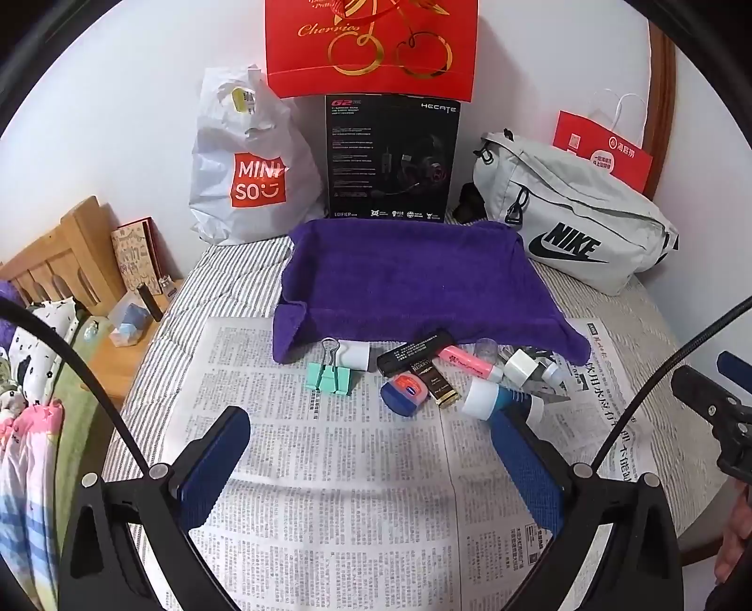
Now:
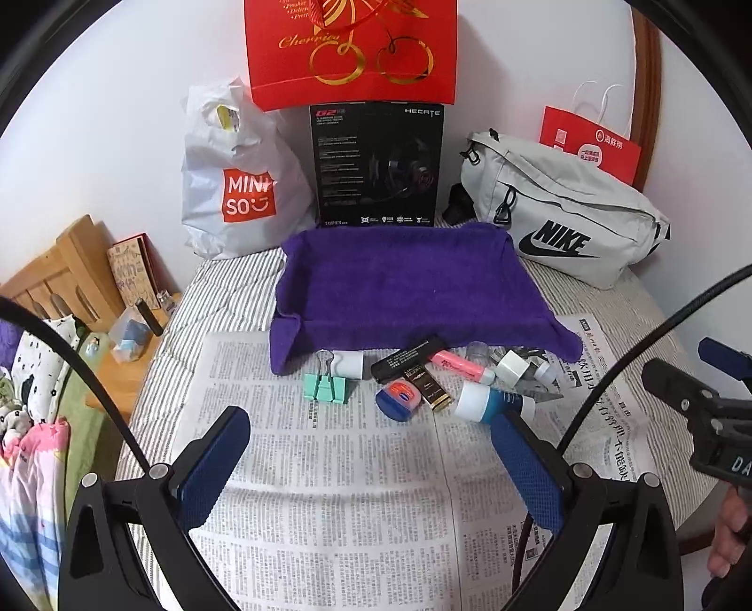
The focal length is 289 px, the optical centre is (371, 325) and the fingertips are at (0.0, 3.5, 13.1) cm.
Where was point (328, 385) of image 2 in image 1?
[332, 375]
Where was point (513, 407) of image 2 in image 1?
[519, 406]
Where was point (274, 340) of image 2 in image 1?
[277, 328]
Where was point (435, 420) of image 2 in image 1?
[441, 417]
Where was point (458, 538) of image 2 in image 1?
[461, 540]
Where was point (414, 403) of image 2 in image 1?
[420, 397]
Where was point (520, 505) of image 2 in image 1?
[523, 506]
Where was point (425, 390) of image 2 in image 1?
[431, 385]
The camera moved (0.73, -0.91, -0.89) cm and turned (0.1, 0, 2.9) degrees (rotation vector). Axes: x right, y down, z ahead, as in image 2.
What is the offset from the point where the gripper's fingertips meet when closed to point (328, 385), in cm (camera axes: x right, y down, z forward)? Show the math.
Match in image 1: (332, 375)
Lens distortion: small
With the camera's turn undone = (332, 375) rotated by (-0.1, 0, -2.9) degrees = (335, 377)
Disparity in y = 377 - 385 = -8 px, too small to triangulate
Depth ≈ 27.5 cm
Right of the camera = (x - centre x) · depth / focal length = (328 - 371) · 27.5 / 289 = -4.1 cm
Down from the camera = (y - centre y) · depth / focal length = (385 - 325) · 27.5 / 289 = 5.7 cm
From the fingertips = (right, down, depth) - fingertips = (-4.1, 5.7, 27.5) - (0.0, 3.5, 13.1) = (-4.1, 2.2, 14.4) cm
Is that point where the fingertips would close? no
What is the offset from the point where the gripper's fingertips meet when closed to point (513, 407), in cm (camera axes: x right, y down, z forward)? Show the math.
Match in image 1: (519, 406)
Lens distortion: too large to triangulate
Depth ≈ 23.1 cm
Right of the camera ≈ 12.9 cm
Down from the camera ≈ 7.3 cm
From the fingertips = (right, down, depth) - fingertips = (12.9, 7.3, 23.1) - (0.0, 3.5, 13.1) = (12.9, 3.8, 10.0) cm
Is that point where the fingertips would close? no
